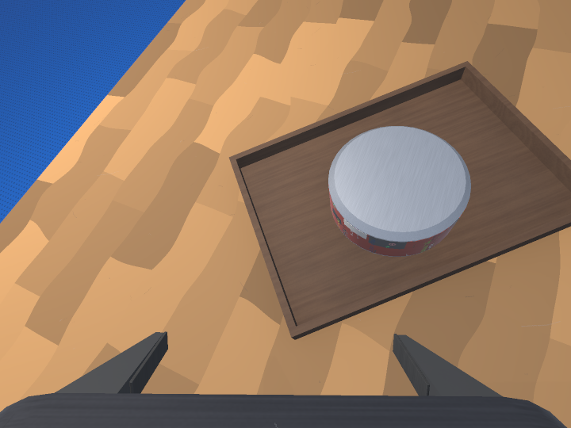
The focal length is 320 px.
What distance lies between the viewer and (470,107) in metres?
0.25

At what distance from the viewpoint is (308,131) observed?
0.835 ft

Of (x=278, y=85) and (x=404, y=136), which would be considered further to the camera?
(x=278, y=85)

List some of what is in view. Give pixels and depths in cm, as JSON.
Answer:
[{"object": "tray", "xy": [349, 273], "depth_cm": 21.0}, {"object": "can", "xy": [397, 190], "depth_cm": 19.2}]

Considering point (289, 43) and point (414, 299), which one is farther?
point (289, 43)

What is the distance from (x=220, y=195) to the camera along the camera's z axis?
25.9 centimetres

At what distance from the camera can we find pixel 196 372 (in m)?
0.20

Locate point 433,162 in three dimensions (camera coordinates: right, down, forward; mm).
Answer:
(91, -32, 196)

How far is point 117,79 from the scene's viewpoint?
1.49 meters

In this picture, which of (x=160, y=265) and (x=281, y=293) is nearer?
(x=281, y=293)

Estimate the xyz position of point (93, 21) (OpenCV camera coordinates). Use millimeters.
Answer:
(-1068, -1072, 1768)

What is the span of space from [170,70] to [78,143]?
12.0 centimetres

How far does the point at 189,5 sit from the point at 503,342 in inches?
18.19

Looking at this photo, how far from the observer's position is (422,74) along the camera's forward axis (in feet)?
0.92

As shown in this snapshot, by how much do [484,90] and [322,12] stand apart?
7.61 inches

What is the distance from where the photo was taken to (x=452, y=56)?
283 millimetres

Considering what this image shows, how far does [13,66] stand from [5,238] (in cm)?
203.3

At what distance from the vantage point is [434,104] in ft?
0.85
